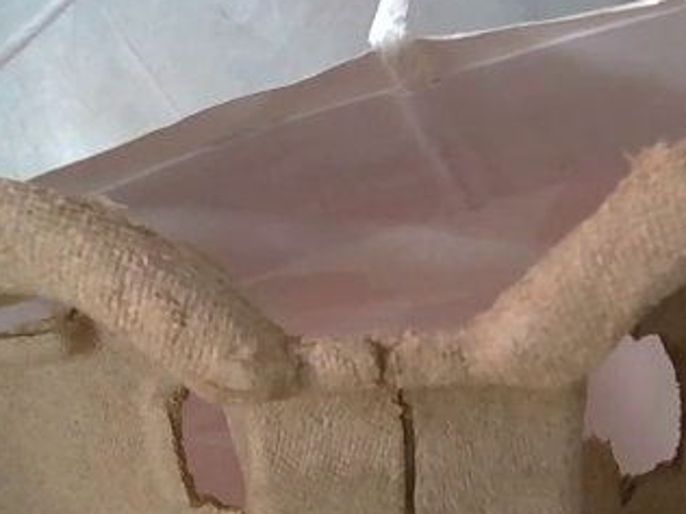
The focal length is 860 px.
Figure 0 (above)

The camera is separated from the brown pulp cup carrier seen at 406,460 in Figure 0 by 7 centimetres.
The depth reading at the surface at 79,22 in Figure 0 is 47 centimetres.
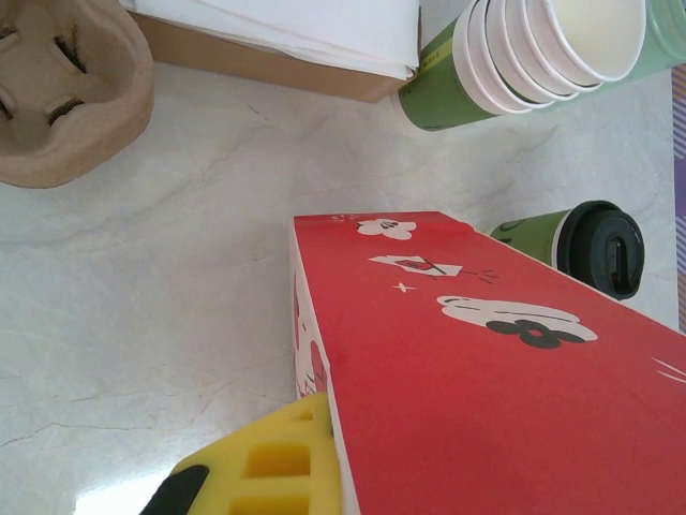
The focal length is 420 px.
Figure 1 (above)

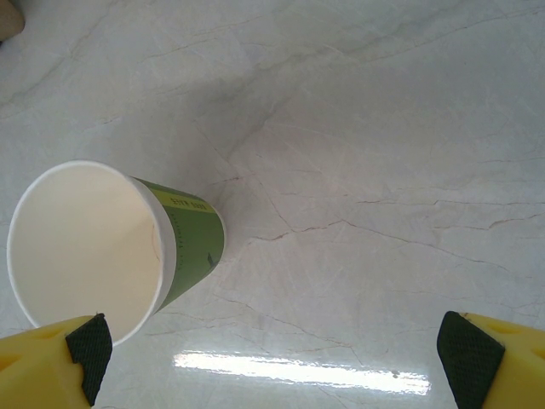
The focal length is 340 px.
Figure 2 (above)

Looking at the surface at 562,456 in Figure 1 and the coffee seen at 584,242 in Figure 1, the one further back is the coffee seen at 584,242 in Figure 1.
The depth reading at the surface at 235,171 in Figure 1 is 32 centimetres.
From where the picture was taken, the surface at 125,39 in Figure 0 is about 45 centimetres away.
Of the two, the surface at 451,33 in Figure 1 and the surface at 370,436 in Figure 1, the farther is the surface at 451,33 in Figure 1.
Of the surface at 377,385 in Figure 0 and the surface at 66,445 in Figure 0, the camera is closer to the surface at 377,385 in Figure 0.
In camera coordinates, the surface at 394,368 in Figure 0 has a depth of 7 centimetres.
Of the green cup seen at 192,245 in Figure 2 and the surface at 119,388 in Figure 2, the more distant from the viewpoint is the surface at 119,388 in Figure 2.
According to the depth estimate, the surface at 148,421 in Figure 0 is 10 centimetres from the camera.
